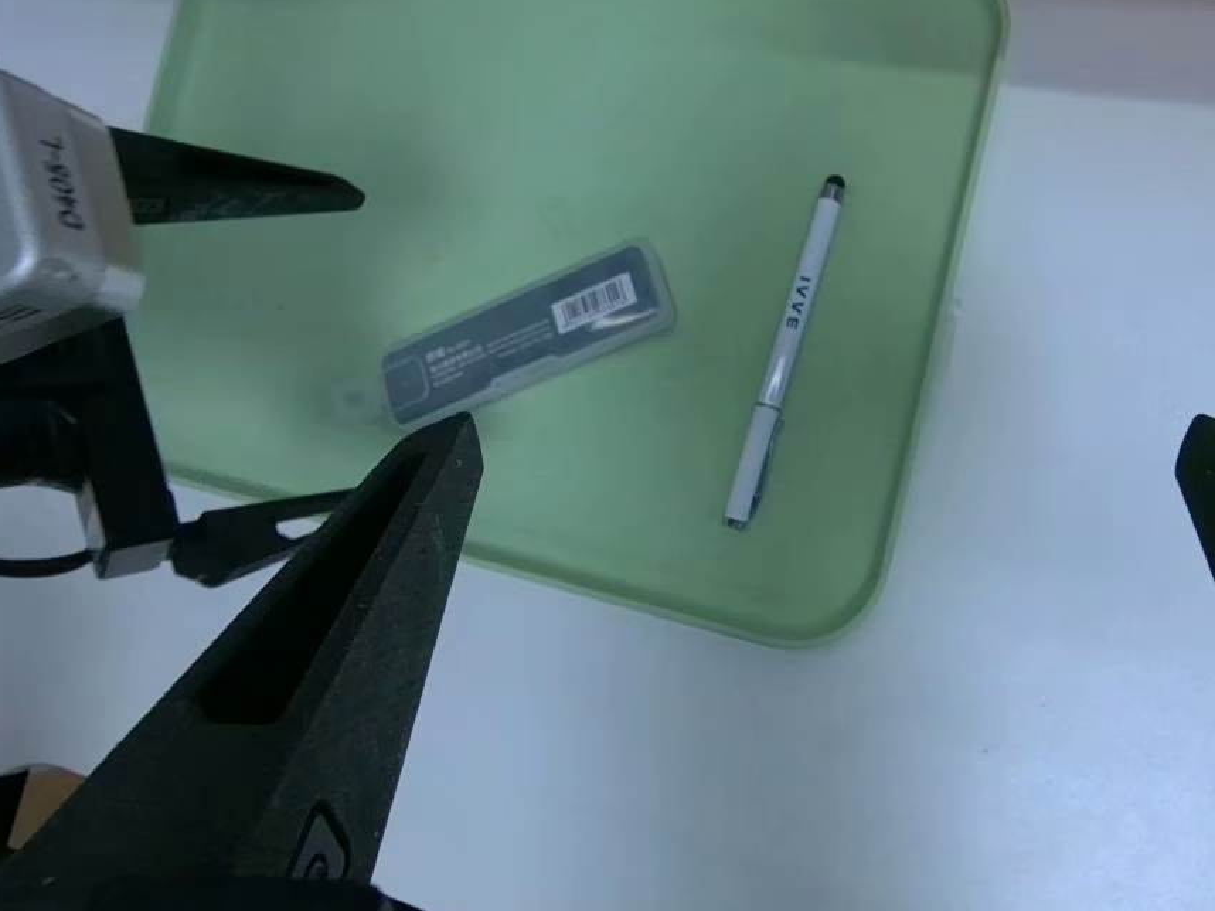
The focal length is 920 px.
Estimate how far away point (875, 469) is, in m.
0.343
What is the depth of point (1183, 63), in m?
0.332
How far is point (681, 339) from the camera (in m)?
0.366
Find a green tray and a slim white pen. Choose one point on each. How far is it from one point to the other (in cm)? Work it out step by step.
Green tray: pixel (560, 114), depth ≈ 38.8 cm
Slim white pen: pixel (768, 414), depth ≈ 34.9 cm
Difference in the image plane ≈ 15.7 cm
Depth difference = 38.8 - 34.9 = 3.9 cm
Total distance = sqrt(difference in the image plane^2 + depth difference^2) = sqrt(15.7^2 + 3.9^2) = 16.2 cm
